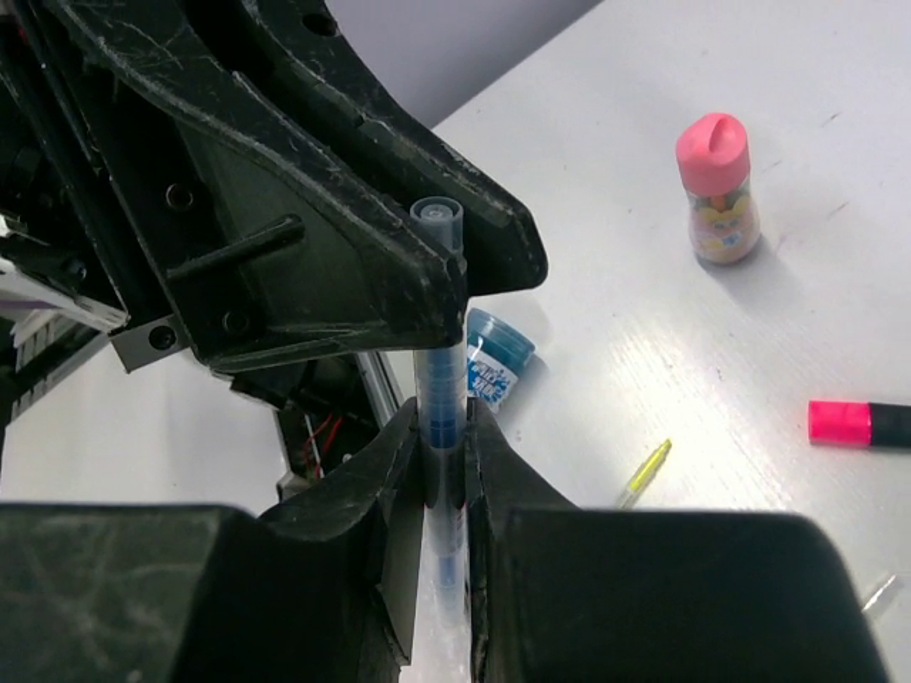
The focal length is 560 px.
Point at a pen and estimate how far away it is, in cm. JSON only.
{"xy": [636, 484], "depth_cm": 39.5}
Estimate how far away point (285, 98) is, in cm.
11.7
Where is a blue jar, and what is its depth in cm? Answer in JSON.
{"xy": [501, 352], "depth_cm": 43.5}
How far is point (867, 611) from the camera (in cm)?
31.6
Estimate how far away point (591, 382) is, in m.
0.446
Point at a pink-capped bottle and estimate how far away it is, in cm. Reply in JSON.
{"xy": [713, 148], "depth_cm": 33.6}
